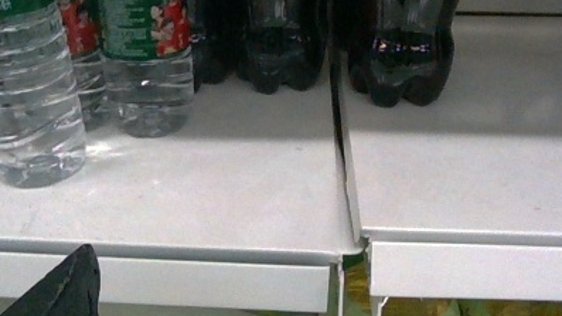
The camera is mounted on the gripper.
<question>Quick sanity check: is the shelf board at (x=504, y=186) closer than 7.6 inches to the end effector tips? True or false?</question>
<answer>False.</answer>
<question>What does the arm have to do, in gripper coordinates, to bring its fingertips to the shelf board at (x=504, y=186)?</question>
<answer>5.1 inches right, 5.4 inches down, 8.4 inches forward.</answer>
